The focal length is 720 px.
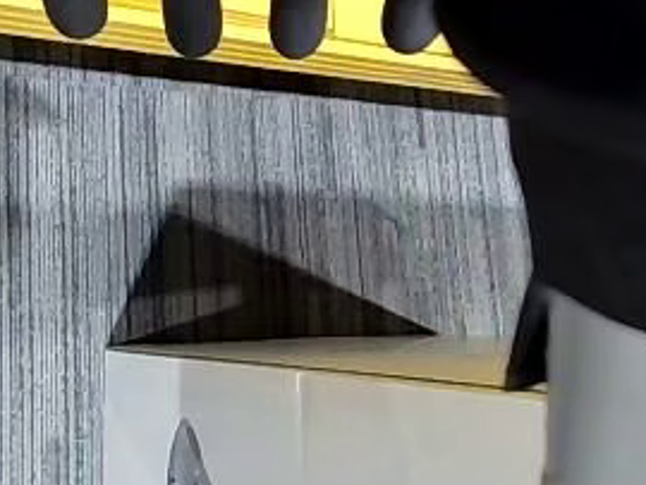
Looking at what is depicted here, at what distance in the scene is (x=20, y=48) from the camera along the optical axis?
1.837 ft

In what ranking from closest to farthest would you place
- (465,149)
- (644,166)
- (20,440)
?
(644,166) < (20,440) < (465,149)

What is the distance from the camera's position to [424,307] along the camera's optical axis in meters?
0.679

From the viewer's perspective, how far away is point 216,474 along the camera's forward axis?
0.356m

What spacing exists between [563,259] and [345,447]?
194 millimetres

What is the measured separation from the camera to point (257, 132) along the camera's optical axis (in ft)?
2.087

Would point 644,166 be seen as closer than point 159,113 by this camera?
Yes

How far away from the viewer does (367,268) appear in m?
0.661

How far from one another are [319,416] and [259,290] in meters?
0.355

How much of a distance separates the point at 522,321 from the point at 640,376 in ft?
0.060

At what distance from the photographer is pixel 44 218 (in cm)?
55.2

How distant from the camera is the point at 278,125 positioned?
0.646 meters

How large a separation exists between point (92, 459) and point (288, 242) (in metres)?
0.237

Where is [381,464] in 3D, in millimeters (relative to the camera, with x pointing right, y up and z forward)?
(18, -69, 230)

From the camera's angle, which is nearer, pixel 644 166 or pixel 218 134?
pixel 644 166

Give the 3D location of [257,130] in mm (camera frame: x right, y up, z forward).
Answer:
(-60, 101, 636)

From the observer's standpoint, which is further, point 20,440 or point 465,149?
point 465,149

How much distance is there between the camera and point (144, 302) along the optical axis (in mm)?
577

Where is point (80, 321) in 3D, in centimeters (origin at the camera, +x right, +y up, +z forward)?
(-19.0, -6.1, 55.5)

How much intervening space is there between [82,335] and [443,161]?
14.86 inches

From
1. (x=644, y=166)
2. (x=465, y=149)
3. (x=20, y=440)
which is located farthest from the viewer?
(x=465, y=149)

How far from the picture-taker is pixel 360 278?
2.148ft

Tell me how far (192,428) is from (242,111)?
316 mm
